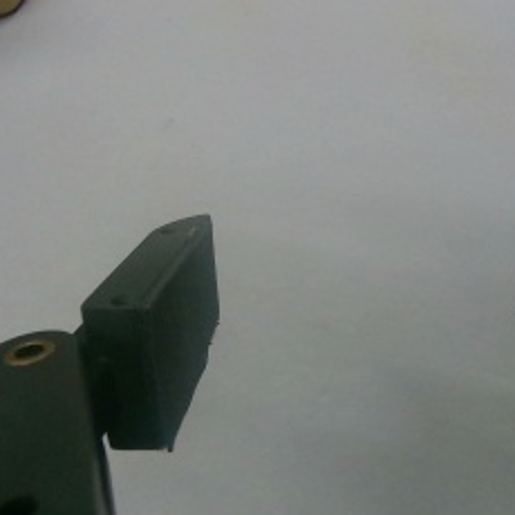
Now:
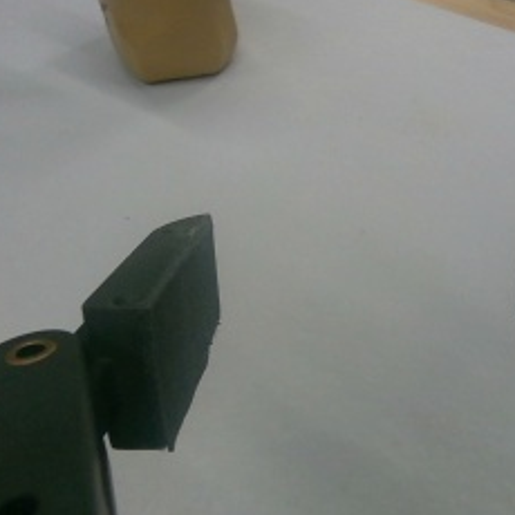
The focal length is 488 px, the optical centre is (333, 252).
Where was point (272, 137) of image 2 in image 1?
[75, 57]
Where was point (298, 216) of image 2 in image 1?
[105, 121]
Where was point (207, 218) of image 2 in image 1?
on the gripper
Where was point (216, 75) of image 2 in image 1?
[14, 14]
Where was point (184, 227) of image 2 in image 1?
on the gripper
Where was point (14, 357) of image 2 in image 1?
on the gripper
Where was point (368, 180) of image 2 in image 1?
[179, 71]
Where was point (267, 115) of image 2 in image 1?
[70, 38]
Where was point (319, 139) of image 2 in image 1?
[126, 47]
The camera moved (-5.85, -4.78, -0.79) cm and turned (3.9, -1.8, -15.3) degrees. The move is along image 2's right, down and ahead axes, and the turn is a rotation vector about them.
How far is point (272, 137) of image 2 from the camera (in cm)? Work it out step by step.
In image 1: (75, 57)
Lens distortion: small
Without the rotation = (75, 57) rotated by (-3.9, 1.8, 15.3) degrees = (154, 41)
Shift in x = 154 − 272 = -118 px
Pixels from centre = 154 − 333 = -179 px
Depth = (focal length × move right − pixels from centre × move ahead) ÷ shift = (488 × (-5.85) − (-179) × (-0.79)) ÷ (-118) = (-2854.8 − 141.41) ÷ (-118) = -2996.21 ÷ (-118) = 25.4 cm
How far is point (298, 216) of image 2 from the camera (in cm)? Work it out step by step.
In image 1: (105, 121)
Lens distortion: small
Without the rotation = (105, 121) rotated by (-3.9, 1.8, 15.3) degrees = (164, 106)
Shift in x = 164 − 298 = -134 px
Pixels from centre = 164 − 333 = -169 px
Depth = (focal length × move right − pixels from centre × move ahead) ÷ shift = (488 × (-5.85) − (-169) × (-0.79)) ÷ (-134) = (-2854.8 − 133.51) ÷ (-134) = -2988.31 ÷ (-134) = 22.3 cm
